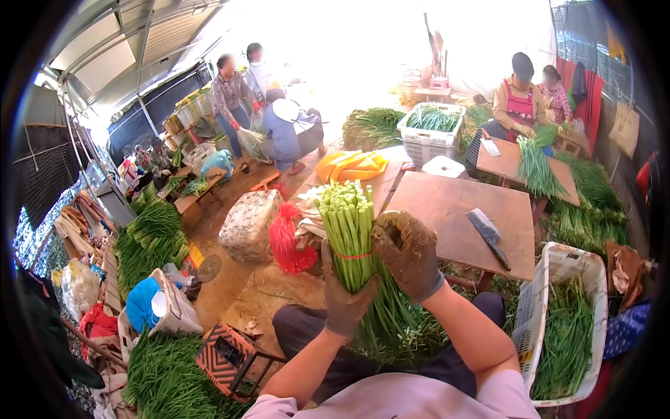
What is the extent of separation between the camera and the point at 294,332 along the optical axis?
526 mm

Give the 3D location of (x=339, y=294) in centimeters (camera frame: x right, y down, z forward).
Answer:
(0.3, 14.2, 33.7)

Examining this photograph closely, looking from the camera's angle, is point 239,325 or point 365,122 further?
point 365,122

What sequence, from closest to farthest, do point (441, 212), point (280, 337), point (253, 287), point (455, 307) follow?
point (455, 307) < point (280, 337) < point (441, 212) < point (253, 287)

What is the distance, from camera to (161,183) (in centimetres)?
233.4

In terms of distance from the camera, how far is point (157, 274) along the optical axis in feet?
3.170

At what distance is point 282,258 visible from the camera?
0.924 meters

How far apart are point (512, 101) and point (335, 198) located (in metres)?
1.691

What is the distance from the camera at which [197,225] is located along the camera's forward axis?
71.03 inches

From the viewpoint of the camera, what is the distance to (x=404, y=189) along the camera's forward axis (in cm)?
89.9

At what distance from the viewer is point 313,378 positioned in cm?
32.3

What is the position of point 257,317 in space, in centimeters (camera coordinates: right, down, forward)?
(-45.4, 61.9, 104.7)

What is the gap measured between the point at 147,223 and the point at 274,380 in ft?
6.127

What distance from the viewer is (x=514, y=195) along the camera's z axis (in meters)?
0.681

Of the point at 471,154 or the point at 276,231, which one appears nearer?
the point at 276,231

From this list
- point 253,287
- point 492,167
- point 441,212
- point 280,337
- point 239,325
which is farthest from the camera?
point 253,287

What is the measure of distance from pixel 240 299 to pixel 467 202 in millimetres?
1324

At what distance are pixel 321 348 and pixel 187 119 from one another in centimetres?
341.4

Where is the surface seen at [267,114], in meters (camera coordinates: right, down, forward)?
(-0.644, -0.864, 1.764)

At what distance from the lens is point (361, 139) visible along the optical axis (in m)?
1.730

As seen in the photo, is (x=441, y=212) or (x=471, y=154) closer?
(x=441, y=212)

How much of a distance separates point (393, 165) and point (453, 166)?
429 mm

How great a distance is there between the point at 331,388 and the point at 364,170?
1.035 metres
